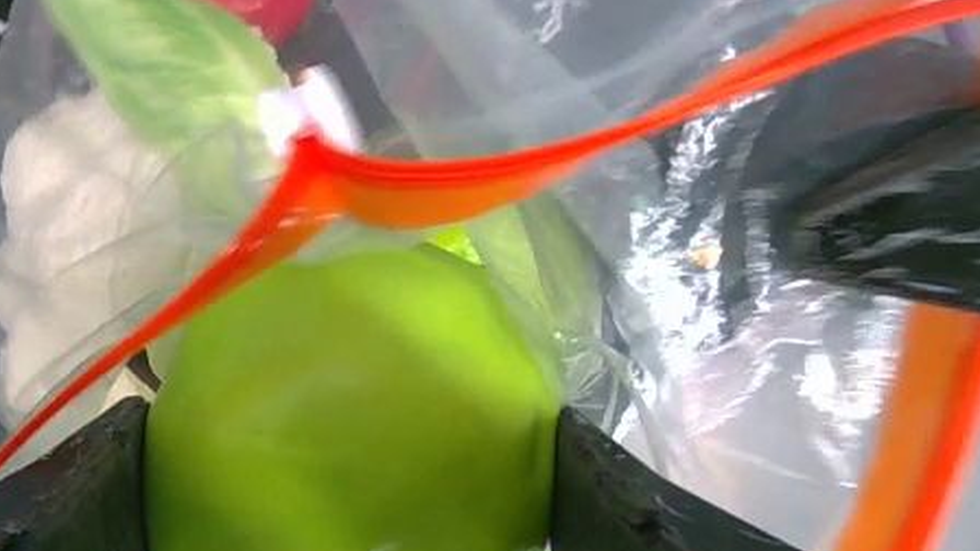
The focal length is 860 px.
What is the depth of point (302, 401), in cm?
12.2
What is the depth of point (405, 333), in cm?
12.6
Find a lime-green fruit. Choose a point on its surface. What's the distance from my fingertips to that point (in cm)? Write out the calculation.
Where the fingertips would meet: pixel (359, 422), depth ≈ 14.9 cm
Lime-green fruit: pixel (355, 412), depth ≈ 12.2 cm
Forward = object depth - fingertip depth = 12.2 - 14.9 = -2.7 cm
Right of the fingertips ≈ 0.0 cm
Down from the fingertips ≈ -0.5 cm
Distance = sqrt(forward^2 + right^2 + down^2) = sqrt((-2.7)^2 + 0.0^2 + (-0.5)^2) = 2.7 cm
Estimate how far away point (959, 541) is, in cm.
56.9
